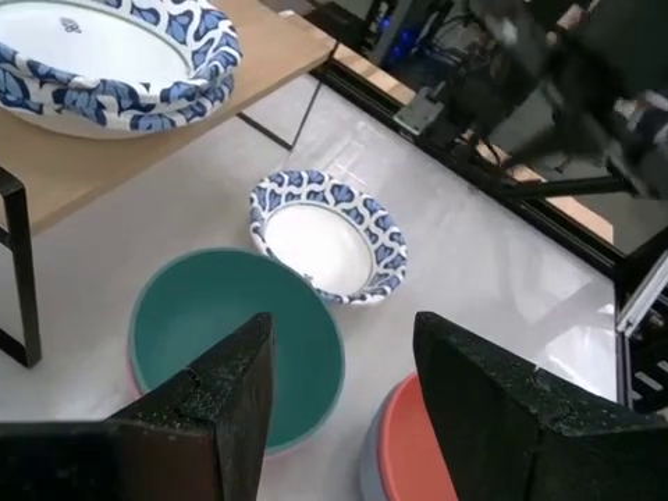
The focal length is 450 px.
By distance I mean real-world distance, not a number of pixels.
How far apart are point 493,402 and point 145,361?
252mm

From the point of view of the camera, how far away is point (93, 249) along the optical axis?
384 mm

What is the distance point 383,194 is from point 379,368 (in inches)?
10.59

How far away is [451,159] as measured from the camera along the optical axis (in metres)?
0.745

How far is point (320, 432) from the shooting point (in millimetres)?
374

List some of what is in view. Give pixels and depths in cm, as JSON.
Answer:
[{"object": "red bowl", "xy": [404, 439], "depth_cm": 34.0}, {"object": "teal bowl", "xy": [189, 309], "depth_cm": 32.4}, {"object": "white table", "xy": [510, 291], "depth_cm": 61.4}, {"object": "shelf", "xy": [259, 63], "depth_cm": 41.3}]

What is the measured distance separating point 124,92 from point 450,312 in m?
0.423

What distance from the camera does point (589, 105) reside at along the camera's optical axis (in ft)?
0.992

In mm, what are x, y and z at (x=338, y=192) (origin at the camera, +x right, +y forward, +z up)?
(5, 534, 68)

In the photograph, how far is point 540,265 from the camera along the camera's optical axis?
2.252 ft

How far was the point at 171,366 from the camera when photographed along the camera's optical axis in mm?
303

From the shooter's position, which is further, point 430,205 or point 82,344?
point 430,205

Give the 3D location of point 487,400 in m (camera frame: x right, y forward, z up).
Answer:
(0.025, 0.074, -0.024)

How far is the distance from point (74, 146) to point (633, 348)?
0.794 meters

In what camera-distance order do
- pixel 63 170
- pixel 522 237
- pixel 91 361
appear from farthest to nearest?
pixel 522 237, pixel 91 361, pixel 63 170

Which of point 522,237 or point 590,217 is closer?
point 522,237

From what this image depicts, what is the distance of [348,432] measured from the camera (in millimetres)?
385

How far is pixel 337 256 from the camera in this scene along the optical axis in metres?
0.513
